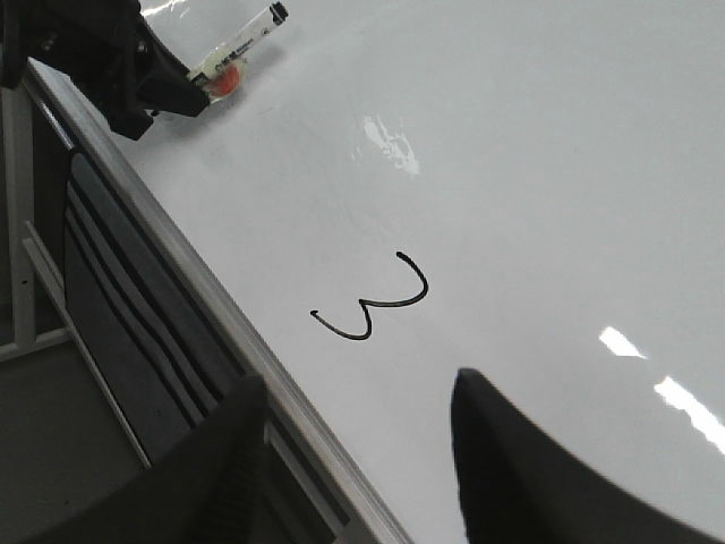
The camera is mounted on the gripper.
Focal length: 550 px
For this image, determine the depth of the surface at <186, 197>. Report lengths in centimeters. around 47.6 centimeters
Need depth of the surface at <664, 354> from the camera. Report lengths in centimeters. around 29.2 centimeters
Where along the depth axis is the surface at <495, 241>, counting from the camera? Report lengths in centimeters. around 34.7 centimeters
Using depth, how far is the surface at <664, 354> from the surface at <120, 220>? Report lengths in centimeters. around 55.7 centimeters
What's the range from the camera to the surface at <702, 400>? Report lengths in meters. around 0.282 meters
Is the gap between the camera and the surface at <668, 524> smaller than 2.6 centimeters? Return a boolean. false
